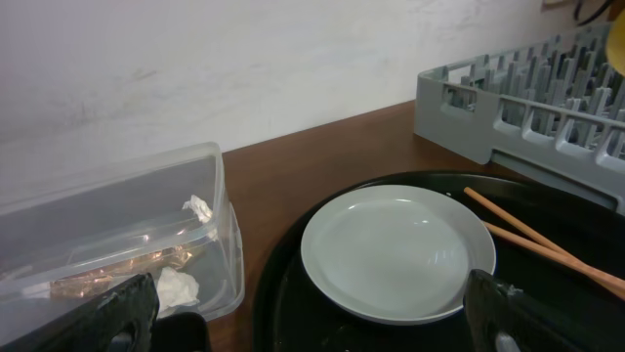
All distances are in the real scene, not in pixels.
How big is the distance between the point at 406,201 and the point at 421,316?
15.0cm

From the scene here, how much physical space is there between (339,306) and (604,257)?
248 mm

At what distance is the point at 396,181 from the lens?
417 millimetres

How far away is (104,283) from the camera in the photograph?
32.3 cm

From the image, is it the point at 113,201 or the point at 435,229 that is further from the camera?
the point at 113,201

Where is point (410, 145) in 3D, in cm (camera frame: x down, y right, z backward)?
(-5.4, 16.5, -54.0)

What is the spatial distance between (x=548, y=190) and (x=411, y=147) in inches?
8.48

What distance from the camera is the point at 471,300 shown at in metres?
0.09

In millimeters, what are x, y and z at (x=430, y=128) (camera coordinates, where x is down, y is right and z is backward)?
(-81, 195, -530)

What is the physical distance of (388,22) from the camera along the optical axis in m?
0.63

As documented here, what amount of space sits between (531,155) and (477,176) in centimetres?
6.7

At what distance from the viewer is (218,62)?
54.8cm

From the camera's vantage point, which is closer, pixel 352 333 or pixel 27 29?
pixel 352 333

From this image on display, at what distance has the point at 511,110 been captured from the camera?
0.40 meters

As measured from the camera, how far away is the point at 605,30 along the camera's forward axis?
0.63 meters

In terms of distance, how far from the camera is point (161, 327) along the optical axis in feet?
0.81

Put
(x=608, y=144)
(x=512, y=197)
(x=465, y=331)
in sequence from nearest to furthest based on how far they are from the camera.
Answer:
(x=465, y=331), (x=608, y=144), (x=512, y=197)

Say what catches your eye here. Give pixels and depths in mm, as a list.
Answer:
- plate (396, 251): 333 mm
